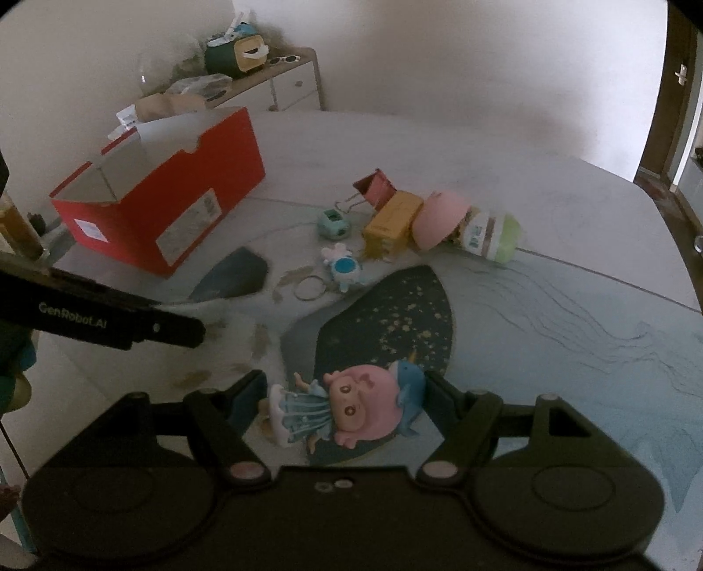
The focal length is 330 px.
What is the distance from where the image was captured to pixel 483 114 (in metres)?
0.949

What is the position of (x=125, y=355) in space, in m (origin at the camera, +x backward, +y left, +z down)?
(-0.262, 0.213, 0.053)

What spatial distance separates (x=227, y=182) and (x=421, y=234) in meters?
0.241

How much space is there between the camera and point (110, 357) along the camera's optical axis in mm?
262

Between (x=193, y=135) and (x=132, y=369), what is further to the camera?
(x=193, y=135)

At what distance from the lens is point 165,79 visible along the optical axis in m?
0.727

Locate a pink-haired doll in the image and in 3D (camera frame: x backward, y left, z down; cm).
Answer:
[347, 411], at (-11.9, -0.1, 4.2)

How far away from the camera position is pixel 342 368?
0.771 ft

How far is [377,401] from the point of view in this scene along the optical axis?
118mm

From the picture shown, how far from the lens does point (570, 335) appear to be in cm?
22.5

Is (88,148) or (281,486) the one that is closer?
(281,486)

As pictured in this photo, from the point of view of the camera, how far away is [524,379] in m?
0.210

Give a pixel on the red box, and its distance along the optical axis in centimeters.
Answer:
[176,193], 29.6 centimeters

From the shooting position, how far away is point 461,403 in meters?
0.099

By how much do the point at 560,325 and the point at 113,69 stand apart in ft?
3.911

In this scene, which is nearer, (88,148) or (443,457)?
(443,457)

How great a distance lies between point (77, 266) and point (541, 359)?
0.584 m

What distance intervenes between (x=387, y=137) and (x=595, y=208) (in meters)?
0.325

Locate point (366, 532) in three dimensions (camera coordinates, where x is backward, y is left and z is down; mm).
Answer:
(-41, -3, 36)
